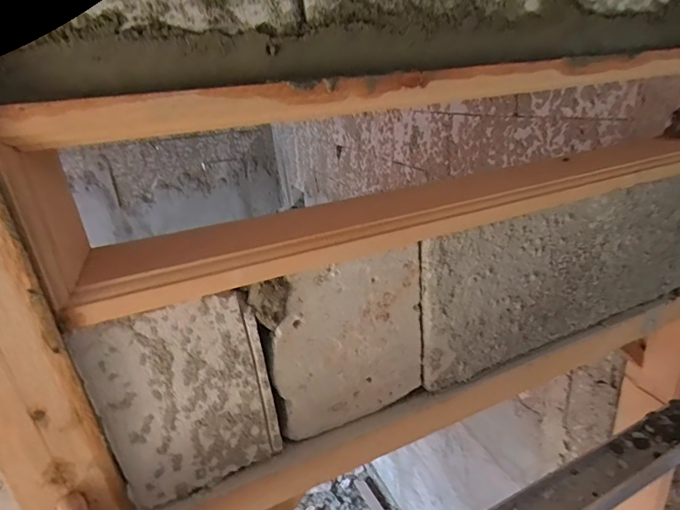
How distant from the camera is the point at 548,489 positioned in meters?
0.62

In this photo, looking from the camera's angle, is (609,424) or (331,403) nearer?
(331,403)

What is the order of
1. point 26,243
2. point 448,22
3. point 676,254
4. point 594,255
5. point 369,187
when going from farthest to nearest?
point 369,187 > point 676,254 > point 594,255 > point 448,22 > point 26,243

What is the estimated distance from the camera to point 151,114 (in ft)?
0.93

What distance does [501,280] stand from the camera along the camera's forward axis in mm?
460

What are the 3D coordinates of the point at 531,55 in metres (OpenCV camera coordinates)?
(0.194, -0.200, 0.412)

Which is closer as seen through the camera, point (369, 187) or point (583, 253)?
point (583, 253)

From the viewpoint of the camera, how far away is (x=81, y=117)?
27.3 centimetres

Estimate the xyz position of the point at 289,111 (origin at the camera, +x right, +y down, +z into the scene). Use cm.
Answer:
(-3.6, -10.6, 31.6)

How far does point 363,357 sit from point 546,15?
1.220 feet

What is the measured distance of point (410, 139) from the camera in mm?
1467

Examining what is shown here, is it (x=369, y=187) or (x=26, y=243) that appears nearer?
(x=26, y=243)

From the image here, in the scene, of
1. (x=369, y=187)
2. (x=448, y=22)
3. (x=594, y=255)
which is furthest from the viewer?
(x=369, y=187)

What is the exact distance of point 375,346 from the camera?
438 millimetres

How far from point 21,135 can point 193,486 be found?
0.32m

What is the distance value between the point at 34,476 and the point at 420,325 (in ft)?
1.13

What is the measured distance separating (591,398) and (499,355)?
678 millimetres

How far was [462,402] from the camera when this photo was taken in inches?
19.45

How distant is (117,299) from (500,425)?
131.1 centimetres

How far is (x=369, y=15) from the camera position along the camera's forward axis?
326 mm

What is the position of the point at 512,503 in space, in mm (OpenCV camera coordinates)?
(255, 367, 605)

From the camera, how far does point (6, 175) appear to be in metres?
0.27

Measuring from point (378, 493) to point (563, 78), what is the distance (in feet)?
8.90
